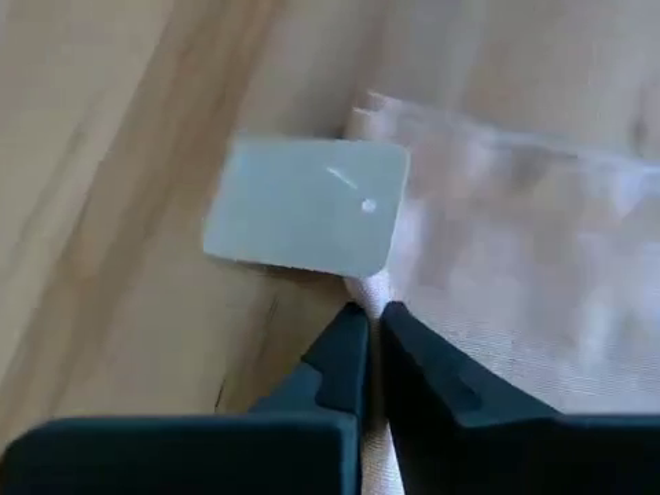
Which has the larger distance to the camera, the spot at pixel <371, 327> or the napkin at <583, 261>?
napkin at <583, 261>
